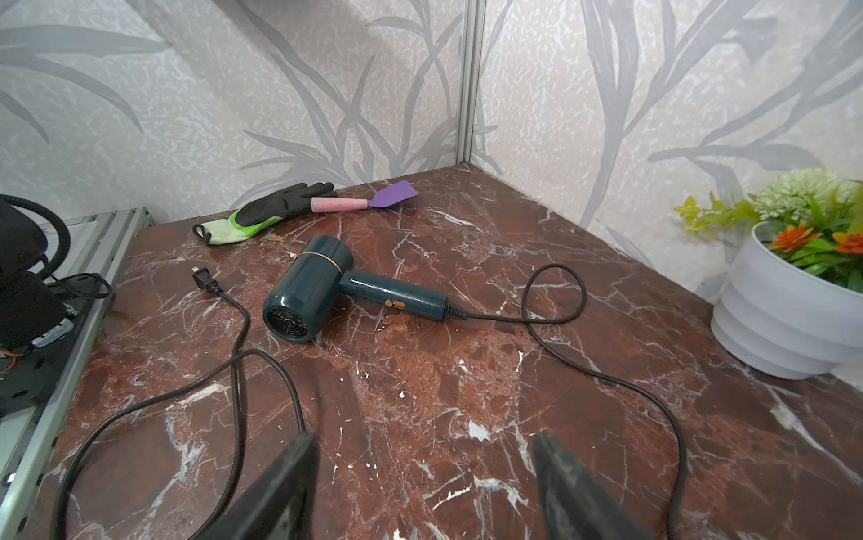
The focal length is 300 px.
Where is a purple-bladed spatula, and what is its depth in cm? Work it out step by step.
Location: (400, 192)
Endpoints: (311, 209), (414, 190)
Span in the image = √((414 - 311)² + (209 - 190)²) = 105 px
Real span ≈ 19.7 cm
Distance = focal length · real span / span in the image = 300 · 19.7 / 105 = 56.3 cm
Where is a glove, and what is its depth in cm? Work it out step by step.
Location: (286, 203)
Endpoints: (201, 239), (333, 186)
Span in the image = √((333 - 201)² + (239 - 186)²) = 142 px
Real span ≈ 24.0 cm
Distance = focal length · real span / span in the image = 300 · 24.0 / 142 = 50.7 cm
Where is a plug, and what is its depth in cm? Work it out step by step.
Location: (205, 282)
Endpoints: (194, 266), (215, 294)
Span in the image = √((215 - 194)² + (294 - 266)²) = 35 px
Real span ≈ 4.5 cm
Distance = focal length · real span / span in the image = 300 · 4.5 / 35 = 38.6 cm
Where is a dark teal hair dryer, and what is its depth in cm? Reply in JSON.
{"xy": [319, 278], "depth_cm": 34.7}
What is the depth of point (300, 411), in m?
0.260
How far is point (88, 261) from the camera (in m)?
0.456
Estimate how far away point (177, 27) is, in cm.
49.0
